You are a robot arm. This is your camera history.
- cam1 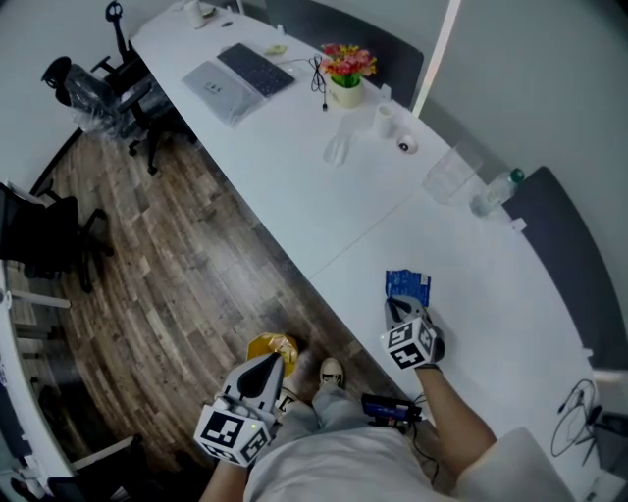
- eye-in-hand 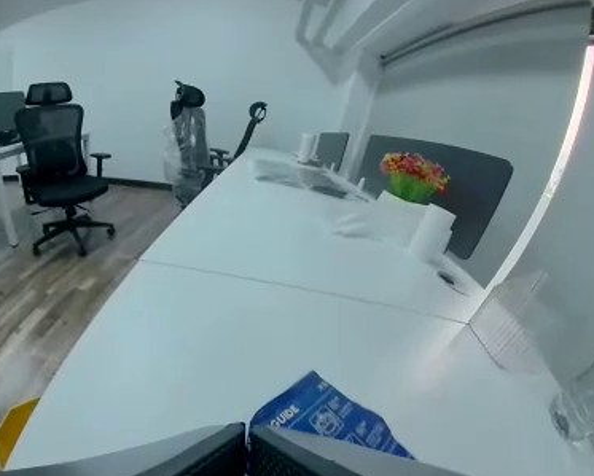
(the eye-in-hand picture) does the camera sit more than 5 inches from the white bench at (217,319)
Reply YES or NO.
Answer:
YES
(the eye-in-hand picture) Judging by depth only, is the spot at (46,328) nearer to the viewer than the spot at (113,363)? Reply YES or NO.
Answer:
NO
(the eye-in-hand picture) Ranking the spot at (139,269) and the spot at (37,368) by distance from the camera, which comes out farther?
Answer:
The spot at (37,368), by depth.
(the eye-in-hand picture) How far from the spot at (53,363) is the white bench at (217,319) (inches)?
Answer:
The distance is about 43.7 inches.
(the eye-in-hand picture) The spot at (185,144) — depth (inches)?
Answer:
The camera is 60.4 inches from the spot at (185,144).
